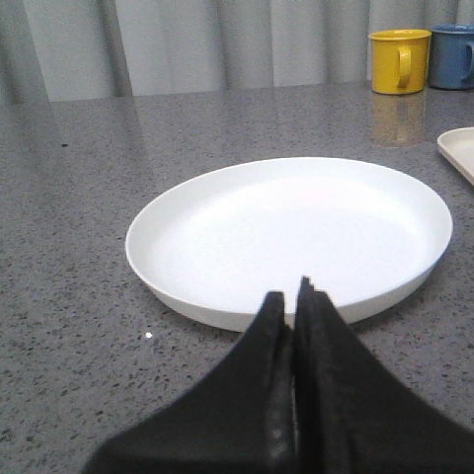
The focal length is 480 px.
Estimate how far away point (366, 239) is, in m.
0.294
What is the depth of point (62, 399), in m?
0.195
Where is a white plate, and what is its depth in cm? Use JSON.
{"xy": [289, 238], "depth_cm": 30.0}
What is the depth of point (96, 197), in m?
0.379
